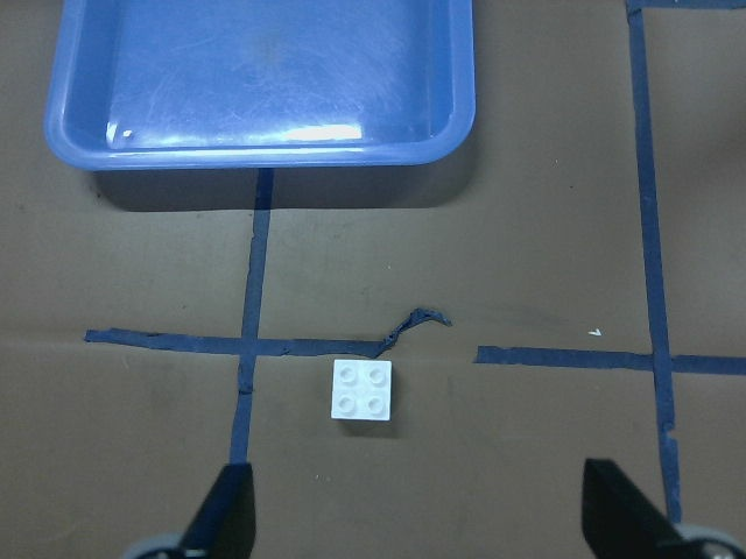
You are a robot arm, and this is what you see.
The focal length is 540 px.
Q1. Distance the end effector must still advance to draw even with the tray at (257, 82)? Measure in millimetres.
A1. roughly 220 millimetres

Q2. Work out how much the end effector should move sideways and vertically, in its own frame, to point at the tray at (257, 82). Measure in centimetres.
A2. 9.3 centimetres left / 17.2 centimetres up

